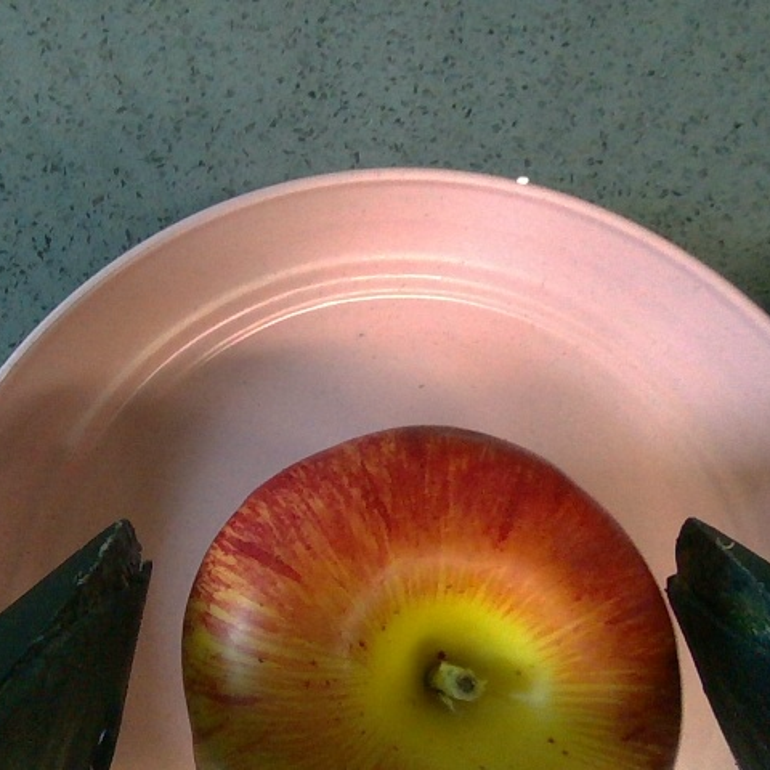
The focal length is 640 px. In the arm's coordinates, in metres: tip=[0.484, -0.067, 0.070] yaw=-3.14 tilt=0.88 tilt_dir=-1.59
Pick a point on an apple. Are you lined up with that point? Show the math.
Apple: pixel (432, 608)
Spot straight below the gripper: (395, 528)
Offset right in the image: about 0.002 m
Offset up in the image: about -0.012 m
Image right, in the arm's axes = (cos(yaw), sin(yaw)) = (cos(-3.14), sin(-3.14)) = (-1.000, -0.002)
Image up, in the arm's axes = (-sin(yaw), cos(yaw)) = (0.002, -1.000)
Move = offset right * image right + offset up * image up = 0.002 * (-1.000, -0.002) + (-0.012) * (0.002, -1.000) = (-0.002, 0.012) m
Goal = tip + move = (0.484, -0.067) + (-0.002, 0.012) = (0.482, -0.055) m
Length of the move = sqrt((-0.002)^2 + 0.012^2) = 0.012 m
Lined up (within 0.02 m)? 0.012 < 0.02, so yes
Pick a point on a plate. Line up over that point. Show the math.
Plate: pixel (356, 217)
Spot straight below the gripper: (395, 528)
Offset right in the image: about -0.005 m
Offset up in the image: about 0.077 m
Image right, in the arm's axes = (cos(yaw), sin(yaw)) = (cos(-3.14), sin(-3.14)) = (-1.000, -0.002)
Image up, in the arm's axes = (-sin(yaw), cos(yaw)) = (0.002, -1.000)
Move = offset right * image right + offset up * image up = -0.005 * (-1.000, -0.002) + 0.077 * (0.002, -1.000) = (0.005, -0.077) m
Goal = tip + move = (0.484, -0.067) + (0.005, -0.077) = (0.489, -0.144) m
Length of the move = sqrt(0.005^2 + (-0.077)^2) = 0.077 m
Already lined up (within 0.02 m)? 0.077 >= 0.02, so no
